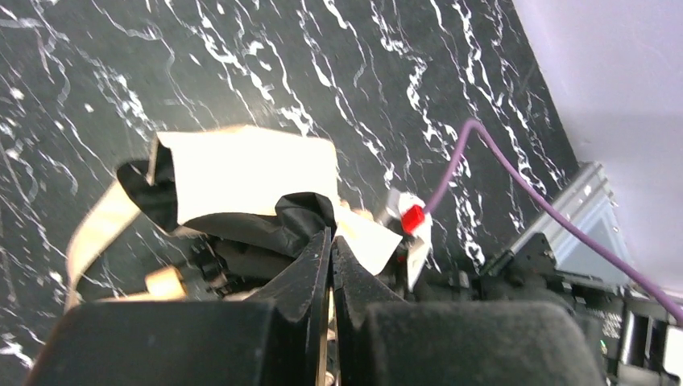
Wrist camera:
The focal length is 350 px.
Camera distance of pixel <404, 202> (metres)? It's 0.295 m away.
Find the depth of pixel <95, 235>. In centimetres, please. The camera is 30.1 cm from pixel <95, 235>.
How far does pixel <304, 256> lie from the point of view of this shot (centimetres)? Its depth is about 11.0 cm.
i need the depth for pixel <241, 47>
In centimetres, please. 35.2 cm.
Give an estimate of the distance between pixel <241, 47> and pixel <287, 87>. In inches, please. Just about 2.3 in.
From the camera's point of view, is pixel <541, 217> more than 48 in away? No.
